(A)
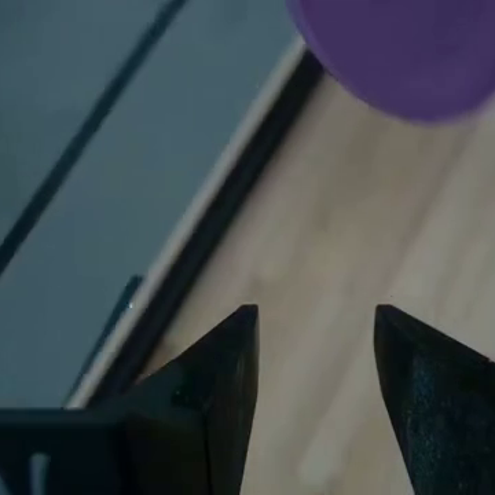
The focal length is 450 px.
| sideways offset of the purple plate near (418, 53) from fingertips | right: 0.06 m |
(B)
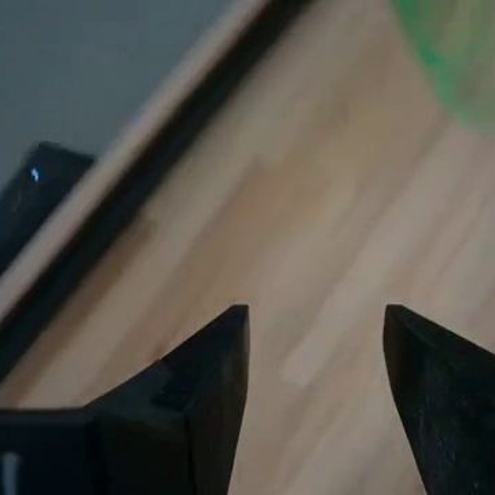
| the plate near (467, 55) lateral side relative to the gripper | right |
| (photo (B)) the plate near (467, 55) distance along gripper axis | 0.26 m |
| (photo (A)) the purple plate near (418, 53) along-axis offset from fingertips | 0.16 m |
